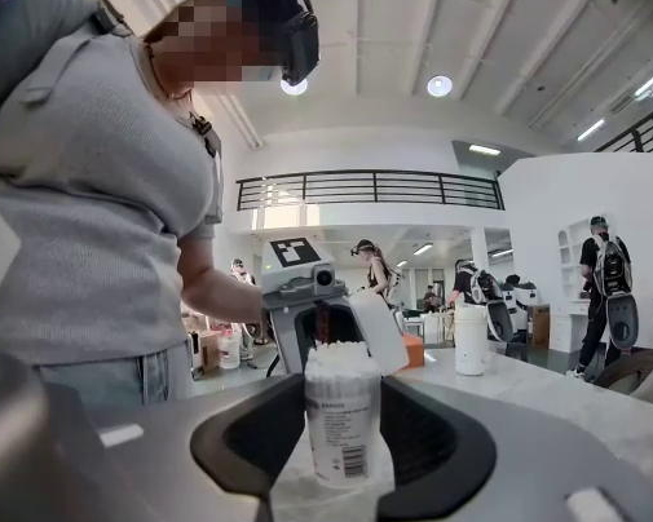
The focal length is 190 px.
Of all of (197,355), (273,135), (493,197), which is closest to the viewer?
(197,355)

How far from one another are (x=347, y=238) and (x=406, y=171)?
2083mm

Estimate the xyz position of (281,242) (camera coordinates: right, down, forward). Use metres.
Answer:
(-0.063, -0.026, 0.270)

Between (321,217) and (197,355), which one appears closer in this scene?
(197,355)

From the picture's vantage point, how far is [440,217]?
359.3 centimetres

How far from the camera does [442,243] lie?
15.923 ft

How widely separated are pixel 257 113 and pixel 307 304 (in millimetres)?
6168

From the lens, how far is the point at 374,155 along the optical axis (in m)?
4.152

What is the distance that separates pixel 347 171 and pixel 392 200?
1.189m

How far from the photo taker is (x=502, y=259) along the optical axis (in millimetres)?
4978

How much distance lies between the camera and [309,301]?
0.219 m

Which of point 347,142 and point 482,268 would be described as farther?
point 347,142

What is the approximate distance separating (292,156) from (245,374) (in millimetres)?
4483

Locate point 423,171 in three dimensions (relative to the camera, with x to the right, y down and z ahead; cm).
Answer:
(216.9, -210.5, 397.5)

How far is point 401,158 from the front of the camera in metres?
4.083

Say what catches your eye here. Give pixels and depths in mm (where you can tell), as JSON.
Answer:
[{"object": "container", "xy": [342, 415]}, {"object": "lid", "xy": [379, 331]}, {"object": "white cylinder", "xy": [471, 340], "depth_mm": 384}]

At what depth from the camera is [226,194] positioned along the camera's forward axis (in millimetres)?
4001

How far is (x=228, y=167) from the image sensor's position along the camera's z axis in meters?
3.966
